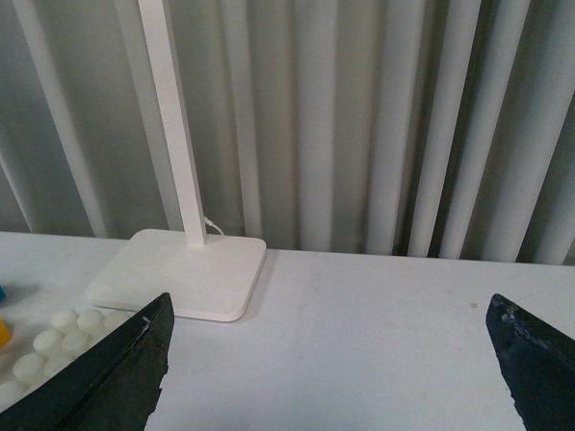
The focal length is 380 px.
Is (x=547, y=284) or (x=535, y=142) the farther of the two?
(x=547, y=284)

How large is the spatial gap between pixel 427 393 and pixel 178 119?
417 mm

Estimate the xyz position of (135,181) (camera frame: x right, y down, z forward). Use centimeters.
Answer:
(-26.4, -5.9, 66.6)

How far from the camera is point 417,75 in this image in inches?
19.74

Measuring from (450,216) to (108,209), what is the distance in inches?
22.88

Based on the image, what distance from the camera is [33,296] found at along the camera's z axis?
52.1 cm

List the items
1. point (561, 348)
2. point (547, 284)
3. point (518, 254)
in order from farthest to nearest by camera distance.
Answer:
point (518, 254) → point (547, 284) → point (561, 348)

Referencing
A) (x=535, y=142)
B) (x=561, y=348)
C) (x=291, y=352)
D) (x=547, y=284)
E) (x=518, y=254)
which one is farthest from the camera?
(x=518, y=254)

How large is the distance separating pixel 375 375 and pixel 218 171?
1.288ft

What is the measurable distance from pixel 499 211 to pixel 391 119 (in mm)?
216

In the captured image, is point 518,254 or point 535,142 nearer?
point 535,142

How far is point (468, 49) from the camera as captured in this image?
43.2cm

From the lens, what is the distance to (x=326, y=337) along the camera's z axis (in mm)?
452

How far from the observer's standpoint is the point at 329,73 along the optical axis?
50.3 centimetres

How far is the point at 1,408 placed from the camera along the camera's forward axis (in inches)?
14.19

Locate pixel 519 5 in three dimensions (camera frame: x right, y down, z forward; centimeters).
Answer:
(24.6, -22.3, 40.1)

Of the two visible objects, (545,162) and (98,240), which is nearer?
(545,162)

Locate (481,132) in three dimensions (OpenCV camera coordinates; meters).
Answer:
(0.247, -0.106, 0.484)

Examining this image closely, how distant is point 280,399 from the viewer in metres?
0.382

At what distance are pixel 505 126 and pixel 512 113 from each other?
0.071 ft

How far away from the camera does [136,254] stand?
0.574 meters

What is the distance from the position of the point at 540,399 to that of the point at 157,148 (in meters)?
0.595

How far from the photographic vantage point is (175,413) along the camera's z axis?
0.372 metres
